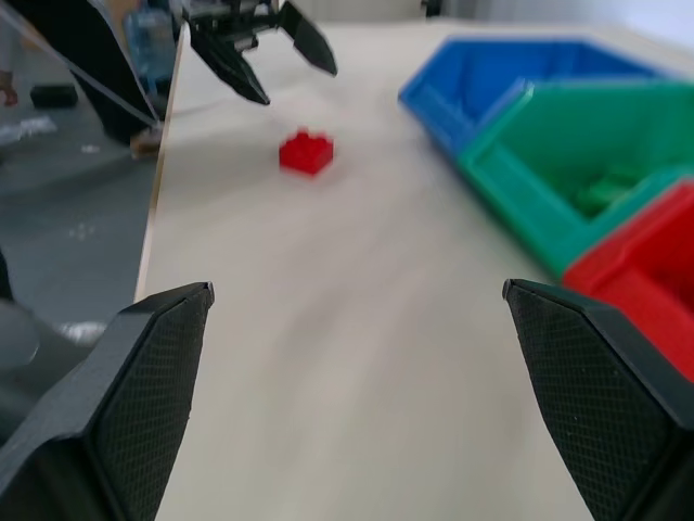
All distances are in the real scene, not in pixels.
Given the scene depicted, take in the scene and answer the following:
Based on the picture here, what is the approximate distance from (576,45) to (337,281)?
1.074 ft

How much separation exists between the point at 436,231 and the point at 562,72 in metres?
0.246

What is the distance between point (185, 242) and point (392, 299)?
0.415 feet

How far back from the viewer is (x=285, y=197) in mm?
297

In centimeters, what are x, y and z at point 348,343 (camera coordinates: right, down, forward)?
(0.3, 4.0, 20.3)

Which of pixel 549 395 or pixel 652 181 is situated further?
pixel 652 181

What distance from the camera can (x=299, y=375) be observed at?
18.9 centimetres

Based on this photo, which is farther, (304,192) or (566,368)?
(304,192)

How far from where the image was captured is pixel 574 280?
20.5cm

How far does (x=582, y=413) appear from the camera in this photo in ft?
0.235

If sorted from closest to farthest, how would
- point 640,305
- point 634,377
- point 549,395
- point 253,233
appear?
1. point 634,377
2. point 549,395
3. point 640,305
4. point 253,233

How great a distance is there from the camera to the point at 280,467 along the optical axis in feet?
0.515

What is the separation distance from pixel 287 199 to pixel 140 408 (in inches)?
9.55

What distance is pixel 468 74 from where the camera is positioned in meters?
0.373

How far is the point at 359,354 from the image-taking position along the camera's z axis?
0.199m

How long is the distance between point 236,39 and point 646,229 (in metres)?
0.307

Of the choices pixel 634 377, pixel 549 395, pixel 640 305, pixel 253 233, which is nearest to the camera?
pixel 634 377

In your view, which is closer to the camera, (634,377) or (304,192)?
(634,377)

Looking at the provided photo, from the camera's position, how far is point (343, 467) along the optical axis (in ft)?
0.520

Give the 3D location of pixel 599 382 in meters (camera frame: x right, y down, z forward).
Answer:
(0.041, 0.020, 0.068)

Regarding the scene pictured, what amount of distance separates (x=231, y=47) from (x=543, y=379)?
32.7 cm

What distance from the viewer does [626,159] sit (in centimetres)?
31.5

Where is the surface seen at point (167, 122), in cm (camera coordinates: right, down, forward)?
(-15.5, -12.1, 37.8)
